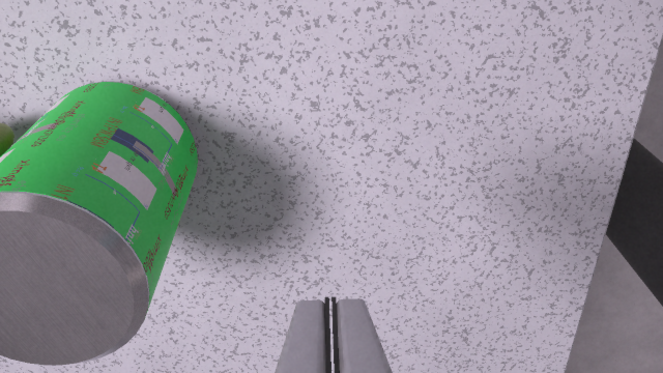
camera view, up or down, to get the fingers pointed at pixel (x=556, y=27)
Answer:
To point right at pixel (x=556, y=27), the image-frame shift for the gripper is up.
Along the direction of approach, how far does the can lie ahead of the tips? Answer in meters. Roughly is fine.
Answer:
To be level with the can, the gripper must still advance 0.05 m.
Is pixel (x=418, y=218) less than 0.095 m from the gripper's fingertips? (yes/no)
Answer:
No
